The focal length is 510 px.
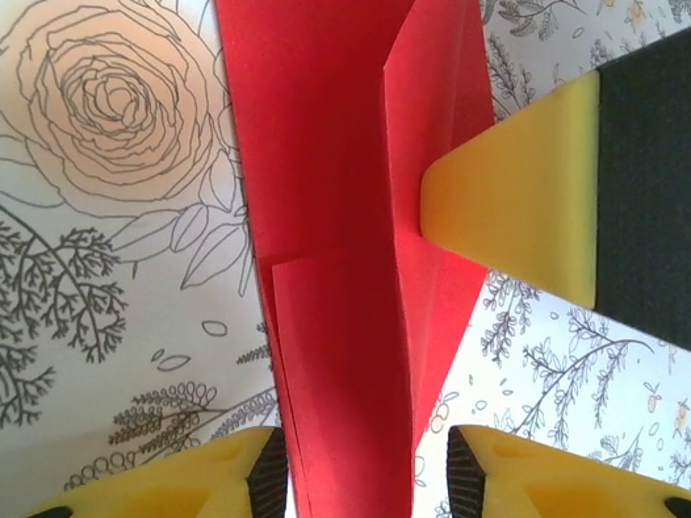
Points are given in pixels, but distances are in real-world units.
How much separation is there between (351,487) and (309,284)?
0.050 m

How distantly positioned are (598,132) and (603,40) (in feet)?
0.586

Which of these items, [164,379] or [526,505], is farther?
[164,379]

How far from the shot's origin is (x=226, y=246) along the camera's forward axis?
106 mm

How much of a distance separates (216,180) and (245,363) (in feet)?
0.126

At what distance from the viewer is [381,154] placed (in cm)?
12.3

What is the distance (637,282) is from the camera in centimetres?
7.1

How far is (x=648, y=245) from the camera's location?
70 mm

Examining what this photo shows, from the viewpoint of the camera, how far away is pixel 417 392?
13.4cm

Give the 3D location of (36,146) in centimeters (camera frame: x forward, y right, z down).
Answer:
(8.6, -5.2, -1.9)

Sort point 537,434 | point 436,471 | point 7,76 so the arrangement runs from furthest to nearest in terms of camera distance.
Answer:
point 537,434 > point 436,471 > point 7,76

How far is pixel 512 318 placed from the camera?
168 mm

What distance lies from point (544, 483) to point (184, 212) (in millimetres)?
78

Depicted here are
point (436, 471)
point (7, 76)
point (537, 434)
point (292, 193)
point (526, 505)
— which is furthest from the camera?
point (537, 434)

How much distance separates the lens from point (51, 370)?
86mm

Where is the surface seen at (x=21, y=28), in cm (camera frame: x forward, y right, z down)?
(8.5, -5.4, -3.8)

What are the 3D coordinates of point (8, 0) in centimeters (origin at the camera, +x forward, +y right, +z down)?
(8.4, -5.5, -4.2)

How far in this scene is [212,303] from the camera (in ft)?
0.341

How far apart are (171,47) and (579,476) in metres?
0.102

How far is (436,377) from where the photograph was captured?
14.4 cm

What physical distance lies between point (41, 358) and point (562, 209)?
87 mm

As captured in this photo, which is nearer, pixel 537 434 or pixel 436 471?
pixel 436 471

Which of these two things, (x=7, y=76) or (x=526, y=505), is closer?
(x=526, y=505)
